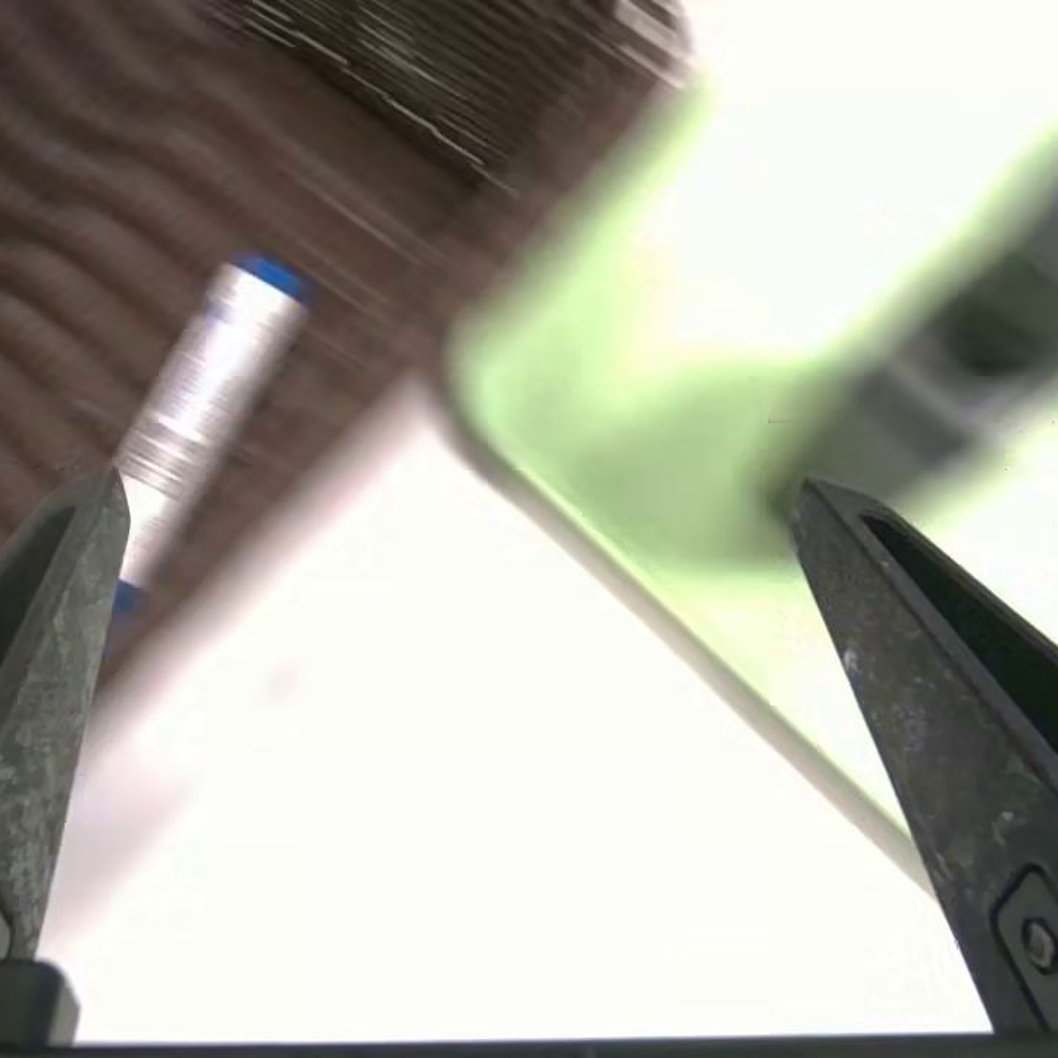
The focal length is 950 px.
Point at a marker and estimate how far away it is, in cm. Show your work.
Position in the image: (209, 382)
Opposite edges: (142, 408), (221, 454)
Apparent size = √((221 − 142)² + (454 − 408)²) = 91 px
Physical size ≈ 3.1 cm
Distance = focal length × physical size / apparent size = 950 × 3.1 / 91 = 32.4 cm
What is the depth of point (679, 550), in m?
0.277
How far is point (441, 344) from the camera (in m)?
0.202
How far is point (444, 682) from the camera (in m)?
0.282
